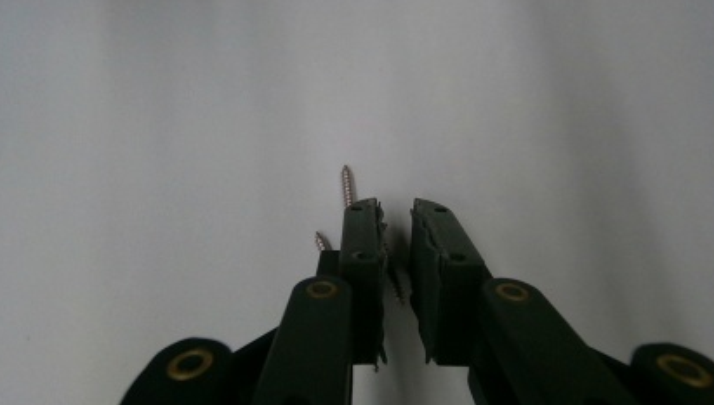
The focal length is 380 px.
Find the distance between the spot at x=688, y=339 and the camera. A rough figure will do. -> Approximately 106 mm.
Estimate the distance from the camera to the spot at x=155, y=350. A rough figure will do. -> Roughly 114 mm from the viewpoint.
What's the as-the-crow-flies distance from the spot at x=190, y=101 to the spot at x=230, y=339? A rough figure will do. -> Looks like 82 mm.
How far does the spot at x=634, y=195 lie from the point of view of this shot? A rough figure will do. -> Depth: 116 mm.
